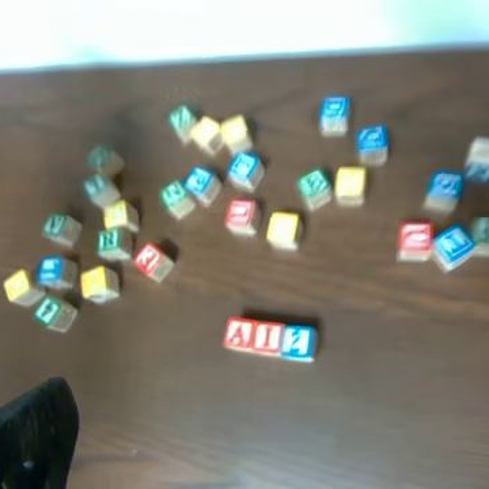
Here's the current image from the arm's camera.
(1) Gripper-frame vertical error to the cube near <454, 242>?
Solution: Down by 10.9 cm.
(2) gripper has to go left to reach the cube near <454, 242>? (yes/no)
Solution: No.
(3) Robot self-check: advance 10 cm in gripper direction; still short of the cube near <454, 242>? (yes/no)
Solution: Yes.
